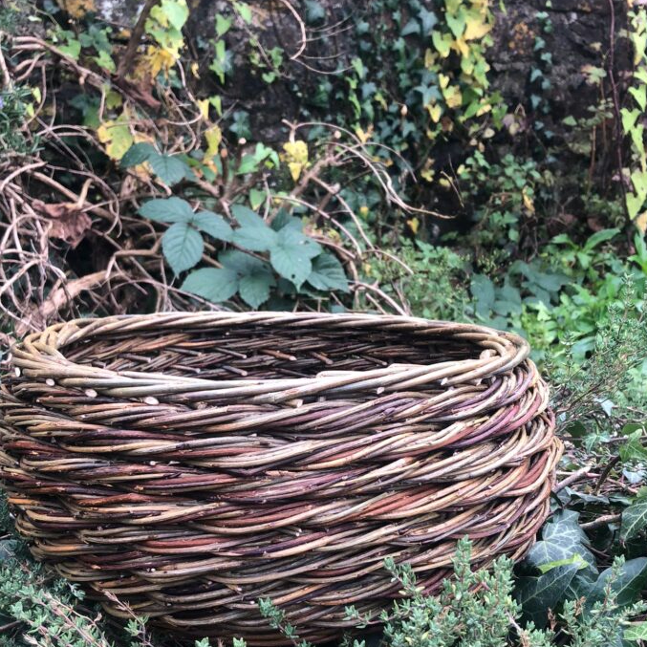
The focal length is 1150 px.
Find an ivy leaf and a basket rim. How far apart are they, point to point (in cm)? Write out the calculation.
Ivy leaf: pixel (561, 541), depth ≈ 98.8 cm
Basket rim: pixel (260, 389), depth ≈ 86.8 cm
Gap across the image ≈ 28.5 cm
Depth gap = 98.8 − 86.8 = 12.0 cm
Total distance = √(gap across the image² + depth gap²) = √(28.5² + 12.0²) = 30.9 cm
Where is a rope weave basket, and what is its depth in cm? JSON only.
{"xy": [269, 463], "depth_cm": 84.2}
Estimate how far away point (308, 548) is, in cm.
84.1
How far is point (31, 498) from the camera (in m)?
0.914
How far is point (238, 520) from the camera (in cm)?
84.6
